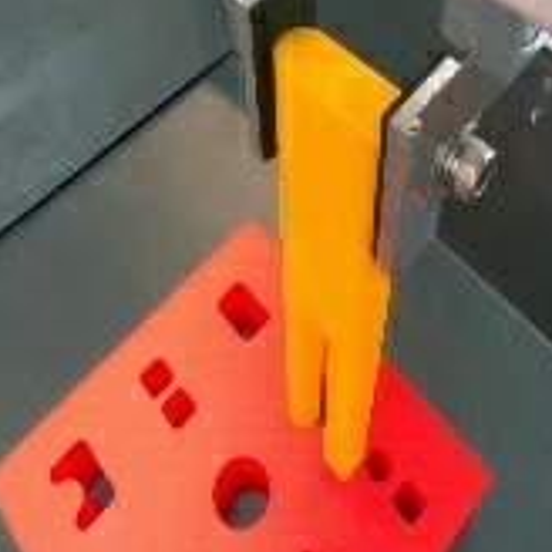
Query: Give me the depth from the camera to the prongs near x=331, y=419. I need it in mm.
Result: approx. 198 millimetres
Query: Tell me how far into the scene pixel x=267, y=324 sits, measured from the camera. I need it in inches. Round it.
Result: approx. 15 inches
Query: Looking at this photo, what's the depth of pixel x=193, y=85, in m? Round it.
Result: approx. 0.56 metres
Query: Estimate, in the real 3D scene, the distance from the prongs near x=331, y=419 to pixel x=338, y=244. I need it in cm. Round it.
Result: approx. 7 centimetres
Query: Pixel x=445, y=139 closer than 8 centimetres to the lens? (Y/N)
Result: N
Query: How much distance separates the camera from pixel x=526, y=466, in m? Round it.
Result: approx. 0.37 metres
